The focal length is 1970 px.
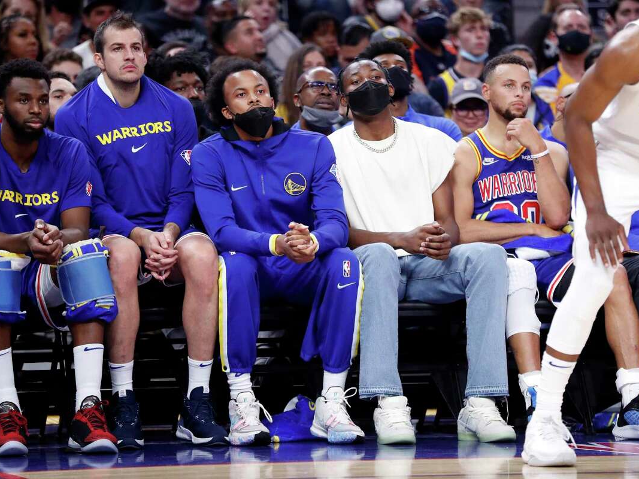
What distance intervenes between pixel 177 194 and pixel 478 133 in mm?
1804

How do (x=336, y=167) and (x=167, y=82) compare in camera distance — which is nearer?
(x=336, y=167)

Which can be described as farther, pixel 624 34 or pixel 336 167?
pixel 336 167

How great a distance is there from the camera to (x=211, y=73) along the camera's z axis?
12157 millimetres

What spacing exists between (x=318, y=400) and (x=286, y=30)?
9.01 metres

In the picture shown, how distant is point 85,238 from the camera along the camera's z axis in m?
9.01

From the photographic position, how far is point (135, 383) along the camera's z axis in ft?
32.2

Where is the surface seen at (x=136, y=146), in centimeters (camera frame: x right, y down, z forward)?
(-92, -47, 990)

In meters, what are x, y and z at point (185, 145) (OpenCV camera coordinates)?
(-0.68, -0.48, 10.12)

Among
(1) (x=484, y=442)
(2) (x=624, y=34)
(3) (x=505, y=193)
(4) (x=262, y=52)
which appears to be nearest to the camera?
(2) (x=624, y=34)

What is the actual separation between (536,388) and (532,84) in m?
6.60

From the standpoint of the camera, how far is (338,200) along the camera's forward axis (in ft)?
31.3

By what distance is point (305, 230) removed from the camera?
881cm

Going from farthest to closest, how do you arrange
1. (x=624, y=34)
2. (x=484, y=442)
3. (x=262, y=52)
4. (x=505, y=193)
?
(x=262, y=52), (x=505, y=193), (x=484, y=442), (x=624, y=34)

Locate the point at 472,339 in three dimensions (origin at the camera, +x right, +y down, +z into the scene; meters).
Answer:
(0.69, 0.46, 8.96)

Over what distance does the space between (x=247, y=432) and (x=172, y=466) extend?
1.29 m

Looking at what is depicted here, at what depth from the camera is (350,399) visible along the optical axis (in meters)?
10.1

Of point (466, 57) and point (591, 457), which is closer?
point (591, 457)

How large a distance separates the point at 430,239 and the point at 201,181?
1.15 meters

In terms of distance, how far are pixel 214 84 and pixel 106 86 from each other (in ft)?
1.82

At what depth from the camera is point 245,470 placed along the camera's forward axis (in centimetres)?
693

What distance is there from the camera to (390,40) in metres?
12.6

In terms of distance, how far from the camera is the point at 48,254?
8.42m
